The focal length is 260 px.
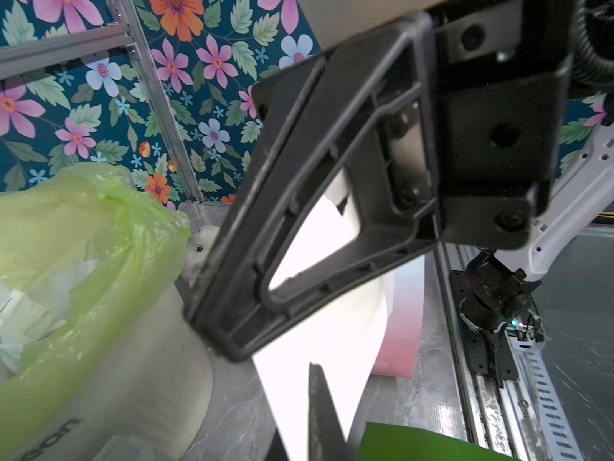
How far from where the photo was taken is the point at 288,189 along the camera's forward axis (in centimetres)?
6.3

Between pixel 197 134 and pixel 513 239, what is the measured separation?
2.650ft

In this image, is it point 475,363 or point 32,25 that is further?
point 32,25

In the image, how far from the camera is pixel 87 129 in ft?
1.762

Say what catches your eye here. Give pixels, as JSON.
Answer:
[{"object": "sheet", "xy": [315, 347]}]

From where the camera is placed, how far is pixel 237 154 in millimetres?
760

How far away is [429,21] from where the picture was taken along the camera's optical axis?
0.224 feet

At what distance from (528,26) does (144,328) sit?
309mm

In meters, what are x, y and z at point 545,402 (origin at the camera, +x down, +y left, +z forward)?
(0.239, -0.357, 0.373)

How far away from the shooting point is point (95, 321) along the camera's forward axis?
18.7 centimetres

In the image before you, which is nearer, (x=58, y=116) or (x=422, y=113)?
(x=422, y=113)

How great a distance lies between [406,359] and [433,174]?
34.2 centimetres

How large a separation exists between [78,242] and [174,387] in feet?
0.731

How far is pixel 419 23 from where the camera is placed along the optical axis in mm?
66

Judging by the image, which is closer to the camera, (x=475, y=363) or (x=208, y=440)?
(x=208, y=440)

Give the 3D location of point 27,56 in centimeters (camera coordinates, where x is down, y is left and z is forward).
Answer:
(-25.7, 43.7, 41.5)

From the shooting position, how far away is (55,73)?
0.475 m

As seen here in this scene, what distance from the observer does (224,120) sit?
0.699 metres
